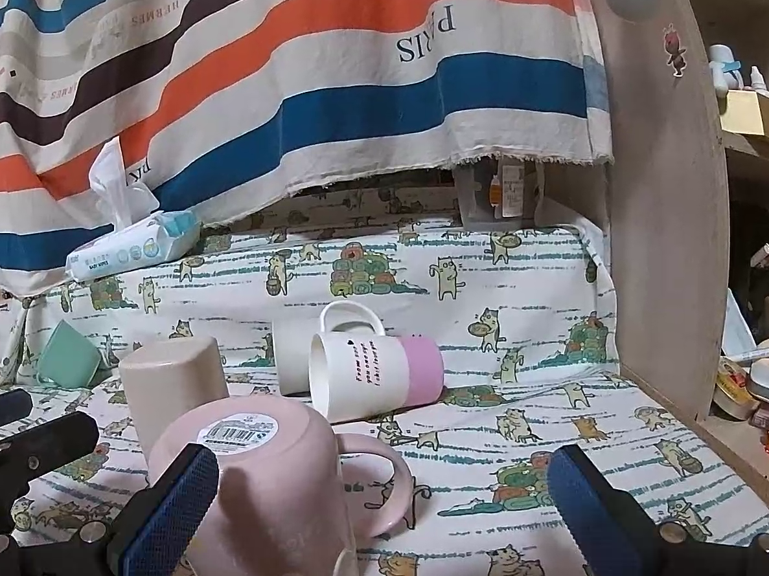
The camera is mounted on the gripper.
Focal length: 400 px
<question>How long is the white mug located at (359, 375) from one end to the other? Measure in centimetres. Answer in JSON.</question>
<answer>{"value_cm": 12.3}</answer>
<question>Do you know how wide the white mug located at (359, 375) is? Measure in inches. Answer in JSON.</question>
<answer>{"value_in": 2.7}</answer>
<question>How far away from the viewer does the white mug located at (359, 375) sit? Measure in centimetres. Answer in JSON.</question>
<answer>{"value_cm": 31.1}</answer>
